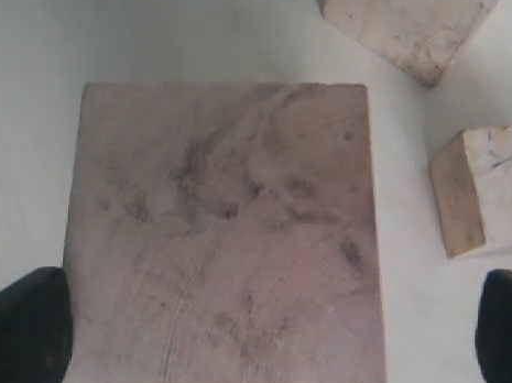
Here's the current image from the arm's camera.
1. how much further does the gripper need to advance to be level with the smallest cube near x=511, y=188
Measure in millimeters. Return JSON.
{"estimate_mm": 67}
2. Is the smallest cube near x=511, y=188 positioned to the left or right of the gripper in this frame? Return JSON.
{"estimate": "right"}
